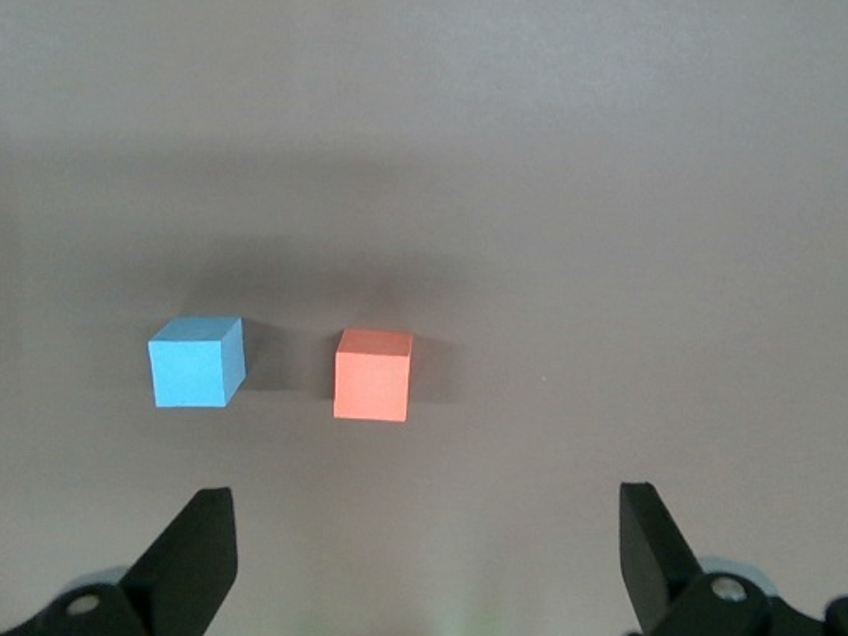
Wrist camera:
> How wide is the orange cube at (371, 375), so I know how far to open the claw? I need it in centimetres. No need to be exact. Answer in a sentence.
A grasp on the orange cube at (371, 375) requires a jaw opening of about 6 centimetres.
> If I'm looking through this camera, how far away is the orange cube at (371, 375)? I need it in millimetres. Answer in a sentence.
Measured from the camera, the orange cube at (371, 375) is 550 millimetres away.
